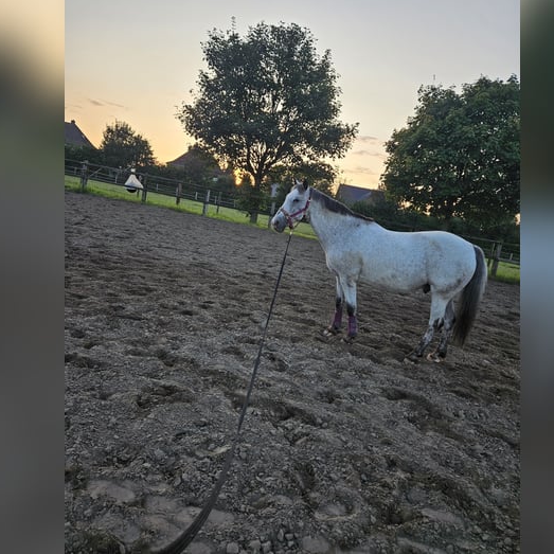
Could you tell me how long the horse at column 391, row 265 is in the real world?
Answer: ~7.8 feet.
Checking: how far is the horse at column 391, row 265 from my camera right now?
Answer: ~15.0 feet.
